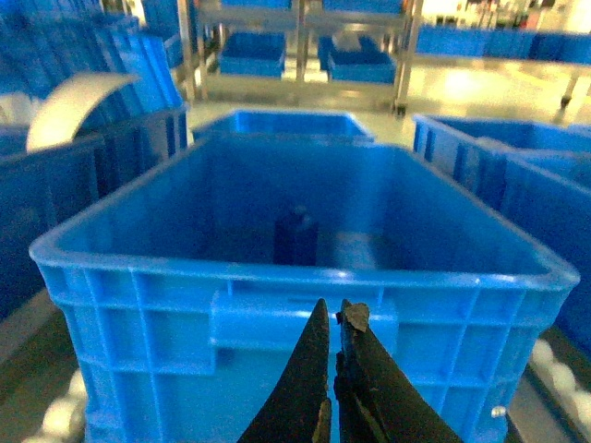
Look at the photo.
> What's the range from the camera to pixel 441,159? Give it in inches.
Roughly 31.1 inches.
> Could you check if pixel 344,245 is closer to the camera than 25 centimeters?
No.
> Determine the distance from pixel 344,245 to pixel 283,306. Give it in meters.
About 0.398 meters apart.
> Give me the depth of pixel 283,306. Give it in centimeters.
Roughly 19.9 centimeters from the viewpoint.
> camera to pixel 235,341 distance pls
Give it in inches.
The camera is 7.9 inches from pixel 235,341.
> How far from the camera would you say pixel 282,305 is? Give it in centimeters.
The camera is 20.0 centimeters from pixel 282,305.
